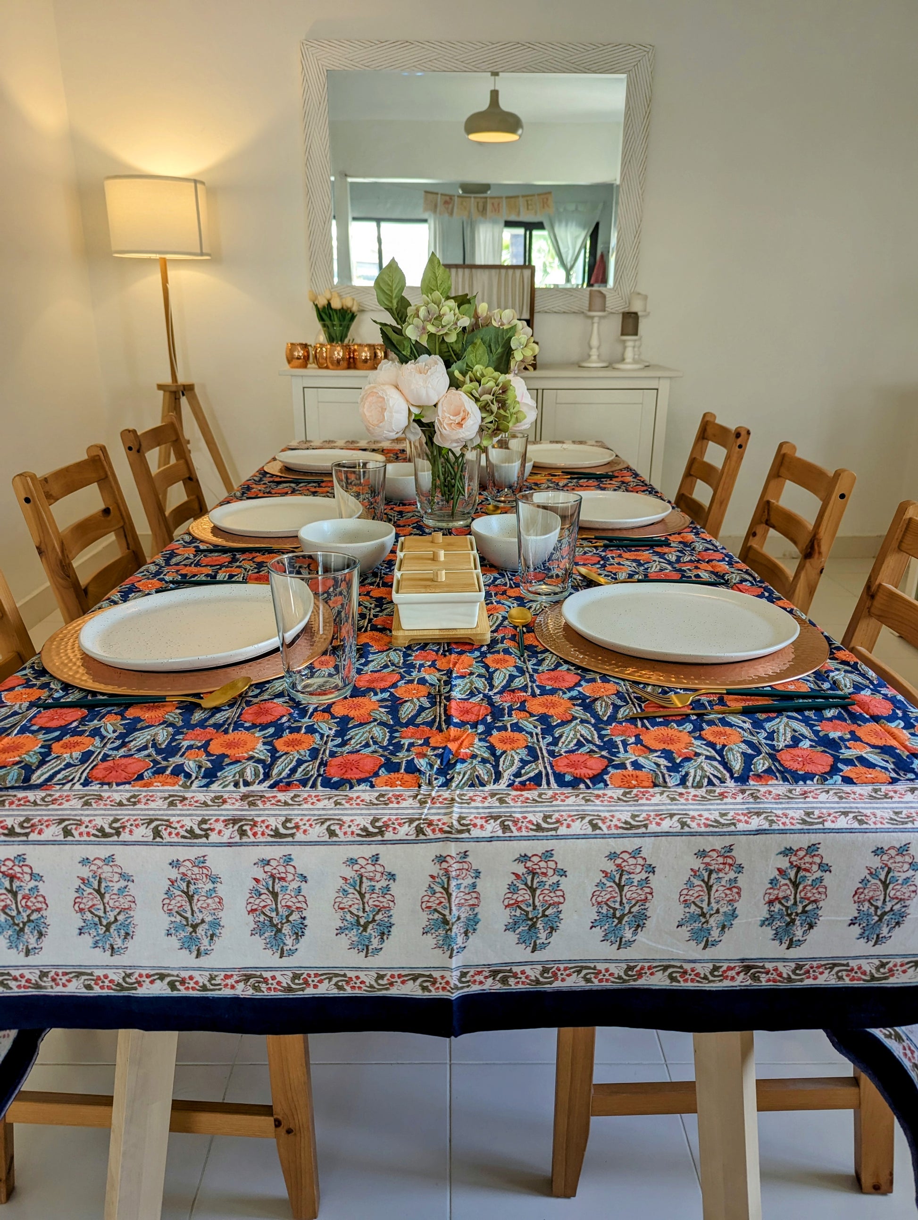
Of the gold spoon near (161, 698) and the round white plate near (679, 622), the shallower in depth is the gold spoon.
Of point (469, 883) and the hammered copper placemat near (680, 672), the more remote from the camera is the hammered copper placemat near (680, 672).
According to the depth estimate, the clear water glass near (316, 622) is 1215 mm from the camera.
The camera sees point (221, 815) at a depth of 1007 mm.
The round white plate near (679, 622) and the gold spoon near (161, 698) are 610 mm apart.
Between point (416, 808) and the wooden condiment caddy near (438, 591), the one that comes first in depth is point (416, 808).
